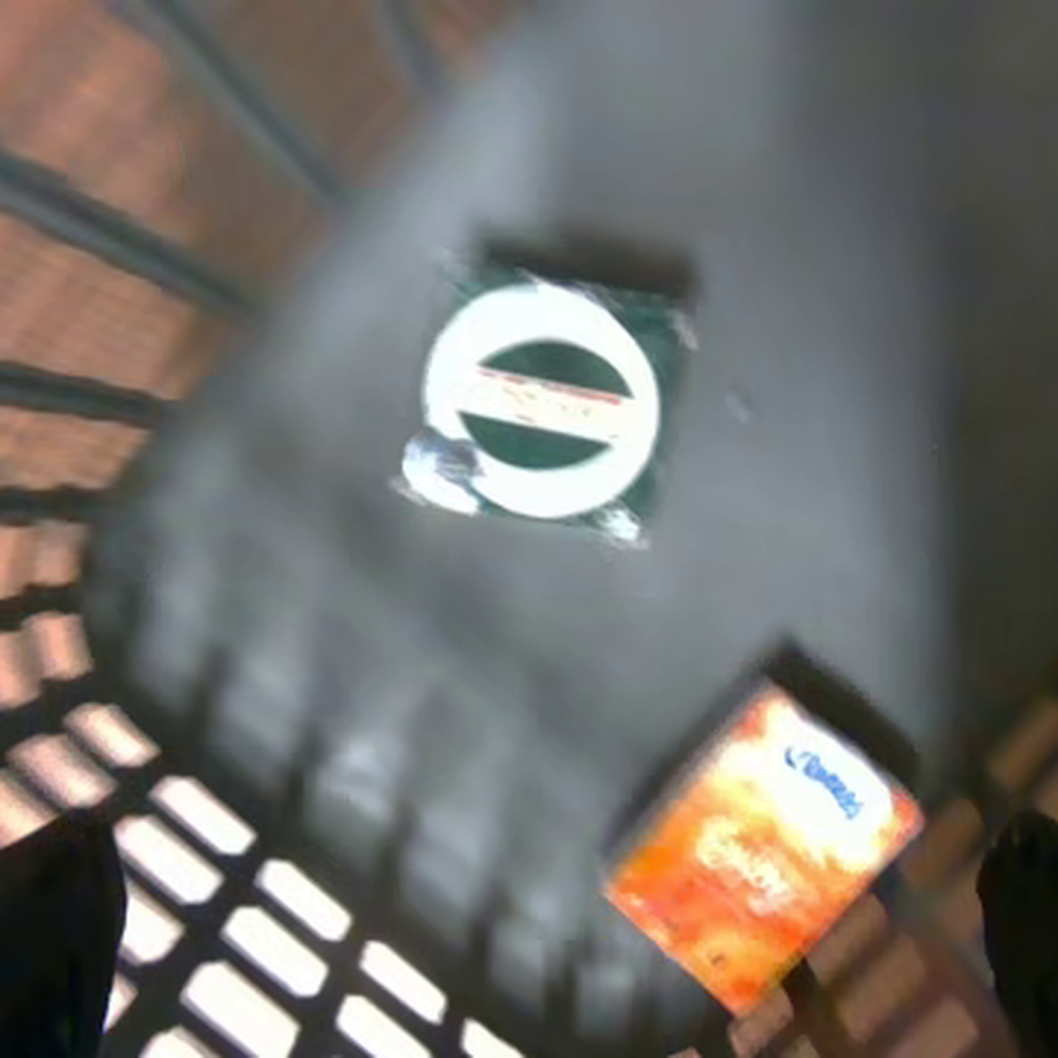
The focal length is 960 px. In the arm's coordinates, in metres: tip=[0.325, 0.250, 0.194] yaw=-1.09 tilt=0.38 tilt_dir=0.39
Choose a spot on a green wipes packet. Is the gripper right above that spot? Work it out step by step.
Green wipes packet: pixel (559, 351)
Where the gripper would land: (516, 600)
Gap right in the picture ~ 0.009 m
Gap up in the picture ~ 0.067 m
Picture right, in the arm's axes = (cos(yaw), sin(yaw)) = (cos(-1.09), sin(-1.09)) = (0.462, -0.887)
Picture up, in the arm's axes = (-sin(yaw), cos(yaw)) = (0.887, 0.462)
Move = gap right * picture right + gap up * picture up = 0.009 * (0.462, -0.887) + 0.067 * (0.887, 0.462) = (0.064, 0.023) m
New position = tip + move = (0.325, 0.250) + (0.064, 0.023) = (0.389, 0.273) m
Distance to move = sqrt(0.064**2 + 0.023**2) = 0.068 m
Lined up (within 0.02 m)? 0.068 >= 0.02, so no
